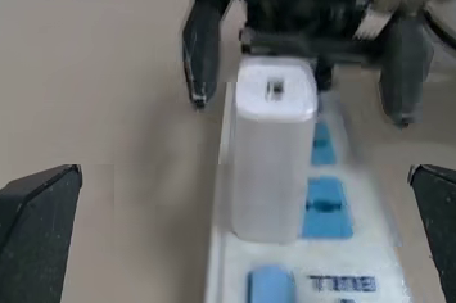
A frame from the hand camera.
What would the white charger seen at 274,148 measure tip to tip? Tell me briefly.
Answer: 6.1 cm end to end.
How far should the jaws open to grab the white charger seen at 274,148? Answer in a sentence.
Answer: I'd estimate 2.4 cm.
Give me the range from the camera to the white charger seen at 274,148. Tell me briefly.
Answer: Roughly 14.8 cm from the viewpoint.
